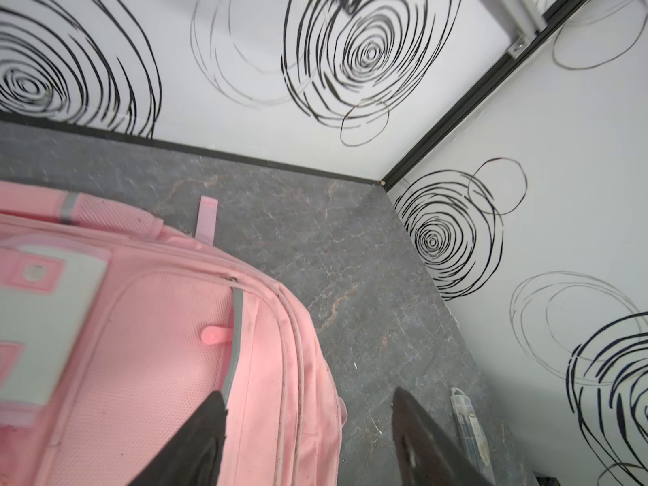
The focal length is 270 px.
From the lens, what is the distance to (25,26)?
299 millimetres

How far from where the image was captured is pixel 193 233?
0.384 m

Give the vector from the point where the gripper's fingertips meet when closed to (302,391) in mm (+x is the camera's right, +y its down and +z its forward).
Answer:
(-15, 76, 157)

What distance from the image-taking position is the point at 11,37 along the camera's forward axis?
301mm

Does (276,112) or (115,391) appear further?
(276,112)

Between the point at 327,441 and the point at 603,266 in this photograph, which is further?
the point at 603,266

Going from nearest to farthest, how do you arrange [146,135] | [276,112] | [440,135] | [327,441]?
[327,441] → [146,135] → [276,112] → [440,135]

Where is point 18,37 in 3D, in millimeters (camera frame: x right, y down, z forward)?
(-357, -224, 303)

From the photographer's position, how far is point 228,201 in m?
0.448

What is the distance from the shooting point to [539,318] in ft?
1.912

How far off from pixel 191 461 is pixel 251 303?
183 millimetres

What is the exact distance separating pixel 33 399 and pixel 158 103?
0.405m

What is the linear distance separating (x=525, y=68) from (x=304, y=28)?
495 mm

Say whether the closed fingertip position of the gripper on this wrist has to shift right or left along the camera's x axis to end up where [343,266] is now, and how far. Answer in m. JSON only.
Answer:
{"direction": "right", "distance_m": 0.042}

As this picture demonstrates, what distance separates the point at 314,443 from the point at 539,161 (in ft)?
2.139

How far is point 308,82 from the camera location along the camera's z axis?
1.611 feet

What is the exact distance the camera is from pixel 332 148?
64.5 cm

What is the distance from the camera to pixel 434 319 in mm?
607

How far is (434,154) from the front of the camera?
2.475ft

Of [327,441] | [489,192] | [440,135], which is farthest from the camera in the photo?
[440,135]

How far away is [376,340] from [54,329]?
42.4 centimetres

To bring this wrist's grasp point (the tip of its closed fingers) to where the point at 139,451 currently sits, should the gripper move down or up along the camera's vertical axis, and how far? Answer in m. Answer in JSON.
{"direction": "down", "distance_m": 0.076}

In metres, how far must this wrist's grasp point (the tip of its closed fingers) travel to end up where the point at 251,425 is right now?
0.157

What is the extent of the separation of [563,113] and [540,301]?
0.352 meters

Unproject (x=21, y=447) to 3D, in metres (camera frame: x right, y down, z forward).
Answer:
(-0.172, 0.109, 0.144)

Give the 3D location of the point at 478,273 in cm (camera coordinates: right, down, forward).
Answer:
(36.8, 7.0, 67.2)
